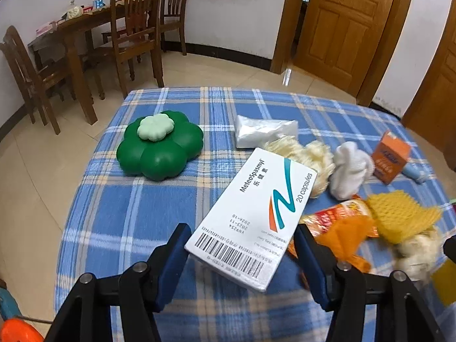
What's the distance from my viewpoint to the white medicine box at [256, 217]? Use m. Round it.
0.11 m.
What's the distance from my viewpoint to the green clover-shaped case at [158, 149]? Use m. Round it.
0.18 m.
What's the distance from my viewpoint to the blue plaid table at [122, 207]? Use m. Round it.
0.16 m.
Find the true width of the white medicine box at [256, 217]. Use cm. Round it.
5 cm.
